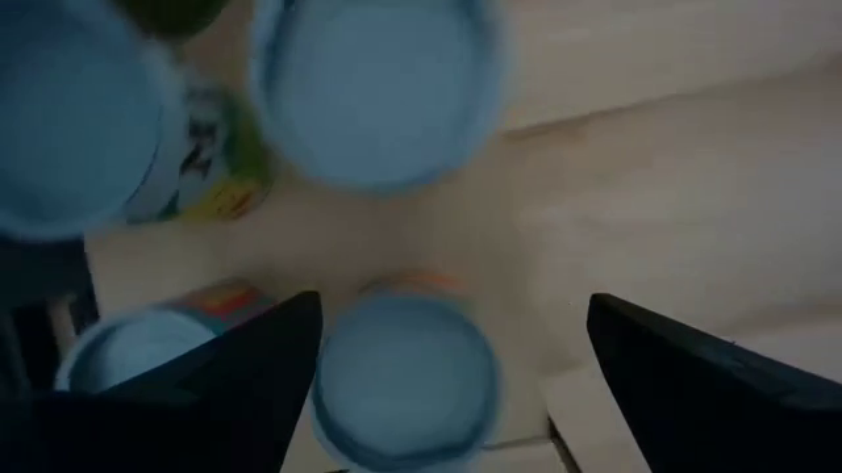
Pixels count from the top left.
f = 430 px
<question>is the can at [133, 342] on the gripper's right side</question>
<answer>No.</answer>
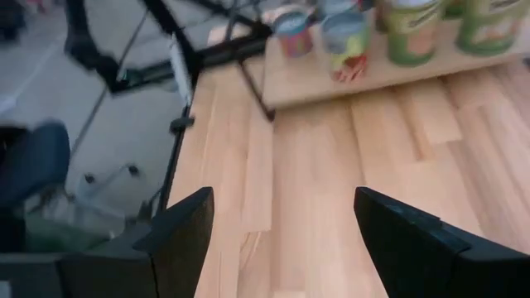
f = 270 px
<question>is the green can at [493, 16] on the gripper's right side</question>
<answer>Yes.</answer>
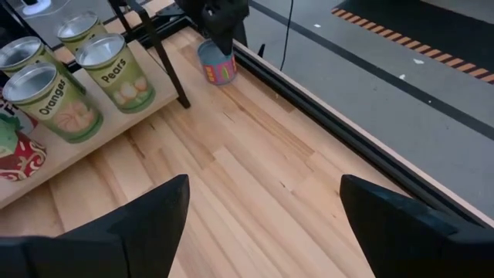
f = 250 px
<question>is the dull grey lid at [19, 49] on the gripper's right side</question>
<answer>No.</answer>
